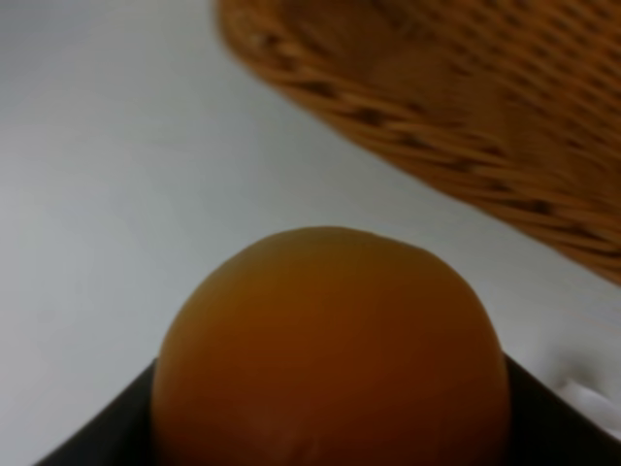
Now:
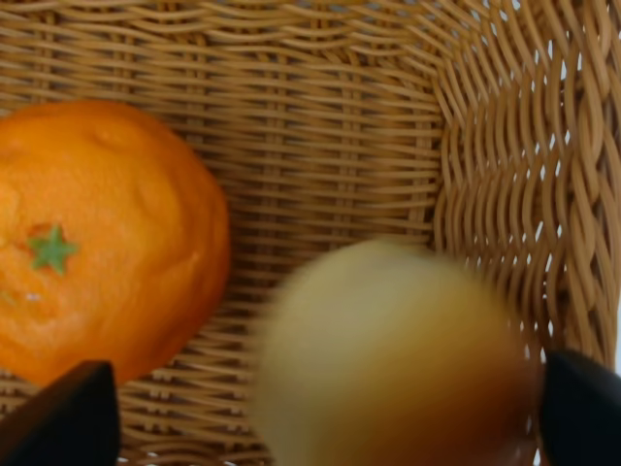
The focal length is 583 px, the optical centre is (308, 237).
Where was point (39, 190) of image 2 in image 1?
out of view
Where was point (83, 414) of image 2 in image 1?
on the gripper
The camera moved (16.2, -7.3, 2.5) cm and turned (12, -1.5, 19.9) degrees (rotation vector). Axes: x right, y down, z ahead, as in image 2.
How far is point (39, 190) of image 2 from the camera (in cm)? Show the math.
In image 1: out of view, so can't triangulate
Depth by eye ≈ 13.1 cm
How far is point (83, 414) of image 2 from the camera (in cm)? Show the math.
In image 1: it moves with the camera, so can't triangulate
Depth by eye ≈ 10.4 cm
